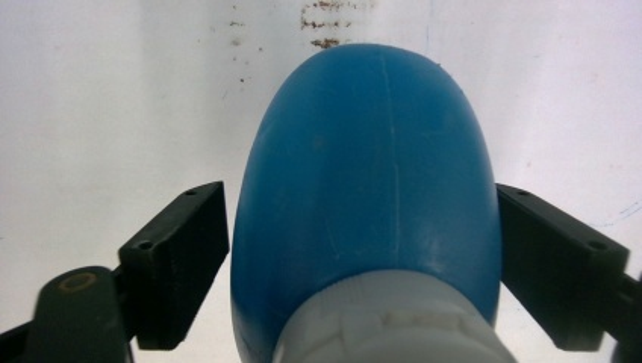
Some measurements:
For this image, determine the depth of the surface at [347, 236]. I need it in cm. Tell me briefly.

The distance between the lens and the surface at [347, 236] is 6.7 cm.

camera to the surface at [300, 124] distance pls
I need it in cm. Tell me briefly.

The surface at [300, 124] has a depth from the camera of 7.6 cm.

What's the distance from my viewpoint to the surface at [306, 232], in cm? Tell me briefly.

The surface at [306, 232] has a depth from the camera of 6.8 cm.

If I'm looking through this camera, how far away is the surface at [377, 26], in cm? Tell me briefly.

The camera sees the surface at [377, 26] at a depth of 19.7 cm.

Is the surface at [338, 245] more remote from the camera than the surface at [227, 274]? Yes or no?

no

